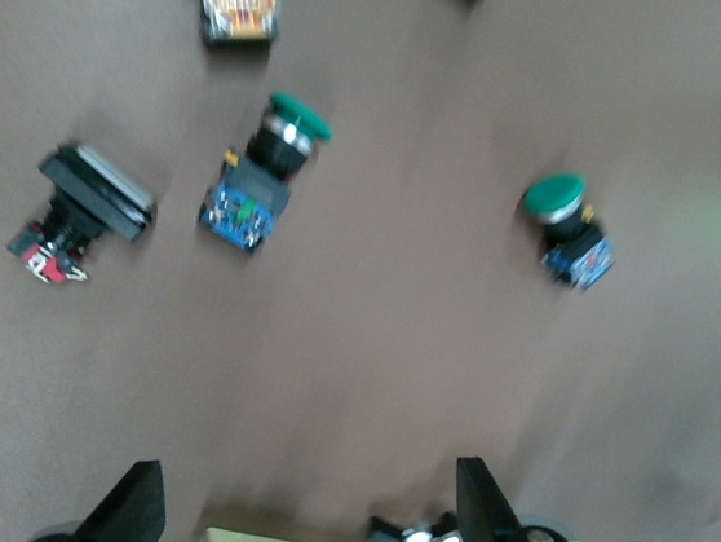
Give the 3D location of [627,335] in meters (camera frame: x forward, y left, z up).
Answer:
(0.421, -0.222, -0.054)

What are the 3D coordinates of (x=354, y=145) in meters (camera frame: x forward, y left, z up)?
(0.295, 0.004, 0.073)

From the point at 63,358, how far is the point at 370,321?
17.7 cm

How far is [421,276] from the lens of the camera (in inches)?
13.07

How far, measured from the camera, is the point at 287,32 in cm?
26.8

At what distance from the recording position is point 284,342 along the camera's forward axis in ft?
0.998

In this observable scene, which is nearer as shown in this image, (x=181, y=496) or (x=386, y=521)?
(x=181, y=496)

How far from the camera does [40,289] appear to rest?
247mm

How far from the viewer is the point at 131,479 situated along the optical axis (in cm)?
13.0

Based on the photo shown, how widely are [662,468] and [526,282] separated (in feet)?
0.892

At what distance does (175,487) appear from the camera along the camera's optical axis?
0.296 metres

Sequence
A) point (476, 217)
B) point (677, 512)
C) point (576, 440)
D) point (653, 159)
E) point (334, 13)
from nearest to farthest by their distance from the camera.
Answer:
point (334, 13) → point (476, 217) → point (653, 159) → point (576, 440) → point (677, 512)

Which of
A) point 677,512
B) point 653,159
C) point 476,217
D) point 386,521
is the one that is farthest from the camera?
point 677,512

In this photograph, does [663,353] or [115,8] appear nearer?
[115,8]

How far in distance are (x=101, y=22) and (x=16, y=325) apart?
0.155m

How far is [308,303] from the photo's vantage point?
0.305 metres

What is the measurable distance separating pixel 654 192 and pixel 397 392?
25.6 cm

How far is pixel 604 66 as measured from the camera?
0.353m

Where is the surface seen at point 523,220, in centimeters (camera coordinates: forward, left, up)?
(35.4, -11.4, 3.5)

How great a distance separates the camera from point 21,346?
24.9 centimetres

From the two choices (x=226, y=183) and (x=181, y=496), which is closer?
(x=226, y=183)

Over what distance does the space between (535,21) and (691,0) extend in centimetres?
13.9

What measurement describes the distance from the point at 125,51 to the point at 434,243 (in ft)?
0.677
